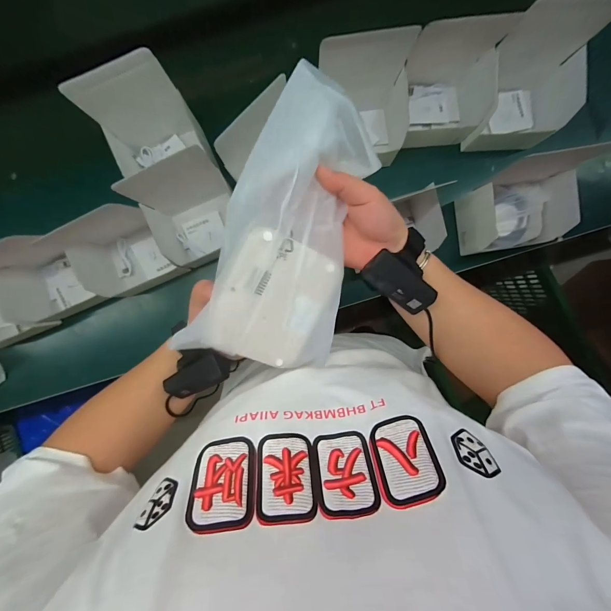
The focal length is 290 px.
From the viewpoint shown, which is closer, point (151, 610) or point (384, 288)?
point (151, 610)

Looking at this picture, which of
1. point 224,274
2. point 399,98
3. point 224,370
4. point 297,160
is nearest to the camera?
point 297,160

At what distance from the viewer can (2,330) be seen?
620 mm

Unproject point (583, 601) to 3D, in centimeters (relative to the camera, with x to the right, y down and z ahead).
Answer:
(13.2, 14.1, 13.9)

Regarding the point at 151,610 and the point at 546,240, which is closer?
the point at 151,610

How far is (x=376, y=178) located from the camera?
0.639 m

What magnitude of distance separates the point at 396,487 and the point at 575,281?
1.397 meters

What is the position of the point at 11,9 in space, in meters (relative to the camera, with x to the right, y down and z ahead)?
(-0.635, -0.638, 0.632)

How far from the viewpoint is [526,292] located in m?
1.067

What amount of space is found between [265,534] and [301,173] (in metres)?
0.268

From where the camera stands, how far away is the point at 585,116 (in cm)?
62.1

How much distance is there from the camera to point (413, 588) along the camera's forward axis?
0.148 m

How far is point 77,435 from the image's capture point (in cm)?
30.1

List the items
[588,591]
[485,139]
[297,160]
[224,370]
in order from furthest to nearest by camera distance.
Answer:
[485,139] > [224,370] > [297,160] > [588,591]

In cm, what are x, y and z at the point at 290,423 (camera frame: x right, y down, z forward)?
(-1.2, 9.3, 23.0)

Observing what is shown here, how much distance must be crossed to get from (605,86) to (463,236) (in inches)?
23.17

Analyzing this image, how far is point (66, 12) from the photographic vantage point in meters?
0.672

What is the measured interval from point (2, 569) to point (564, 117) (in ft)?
2.946

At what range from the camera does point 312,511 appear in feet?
0.610

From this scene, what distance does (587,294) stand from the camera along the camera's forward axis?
3.491 feet

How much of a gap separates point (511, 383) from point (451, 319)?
3.37 inches

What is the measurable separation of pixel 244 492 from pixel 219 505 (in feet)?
0.054

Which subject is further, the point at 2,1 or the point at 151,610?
the point at 2,1
